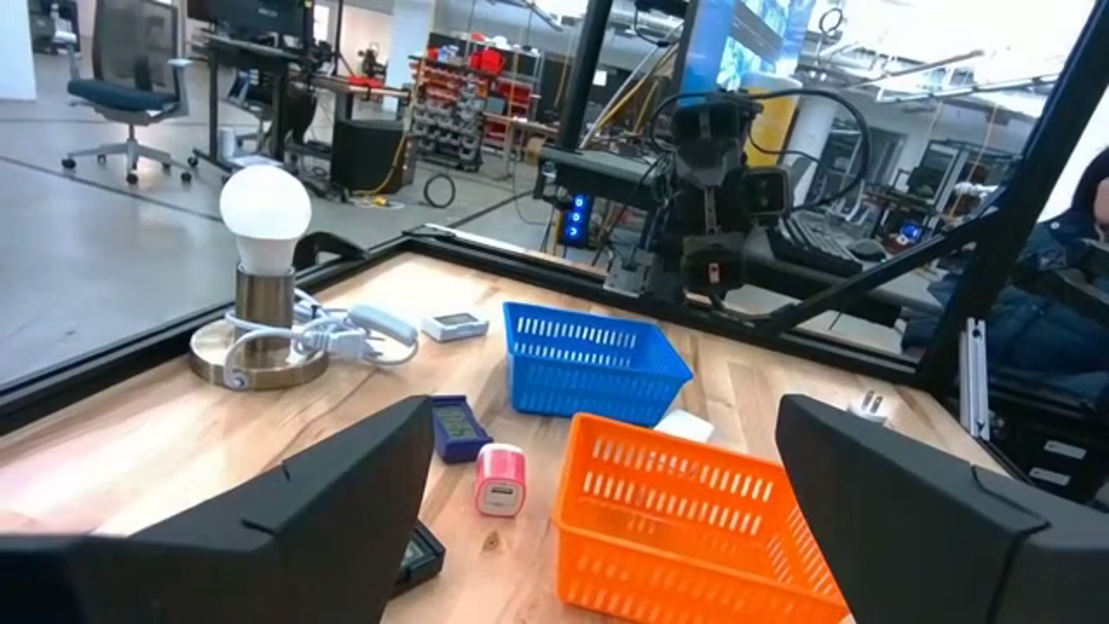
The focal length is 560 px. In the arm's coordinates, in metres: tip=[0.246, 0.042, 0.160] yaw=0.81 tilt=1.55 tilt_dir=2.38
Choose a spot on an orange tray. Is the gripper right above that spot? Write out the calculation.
Orange tray: at (718, 536)
Going straight down, the gripper lands: below the image
Offset right in the image ≈ 0.127 m
Offset up in the image ≈ 0.186 m
Image right, in the arm's axes = (cos(yaw), sin(yaw)) = (cos(0.81), sin(0.81)) = (0.689, 0.724)
Image up, in the arm's axes = (-sin(yaw), cos(yaw)) = (-0.724, 0.689)
Move = offset right × image right + offset up × image up = 0.127 × (0.689, 0.724) + 0.186 × (-0.724, 0.689) = (-0.047, 0.220) m
Goal = tip + move = (0.246, 0.042) + (-0.047, 0.220) = (0.199, 0.262) m
Length of the move = √((-0.047)² + 0.220²) = 0.225 m
Lined up (within 0.02 m)? 0.225 ≥ 0.02, so no
